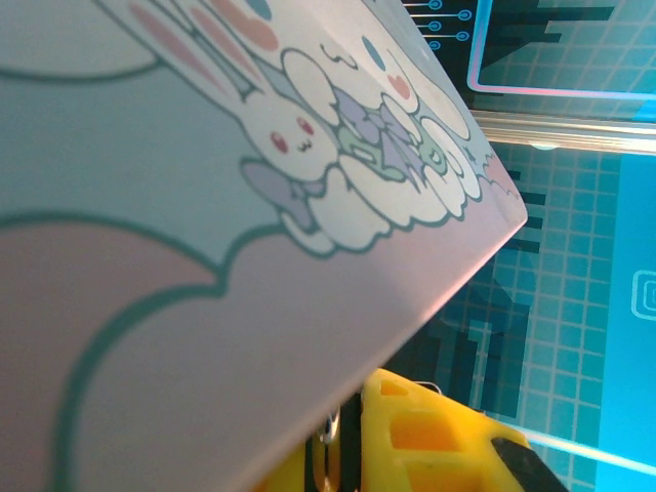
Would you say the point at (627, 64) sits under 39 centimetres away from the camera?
No.
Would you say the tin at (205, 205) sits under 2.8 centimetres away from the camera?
No.
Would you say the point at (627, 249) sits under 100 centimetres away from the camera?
Yes.
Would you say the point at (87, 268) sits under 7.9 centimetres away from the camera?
Yes.
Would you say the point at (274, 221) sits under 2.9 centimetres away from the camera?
No.
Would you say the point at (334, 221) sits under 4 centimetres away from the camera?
No.
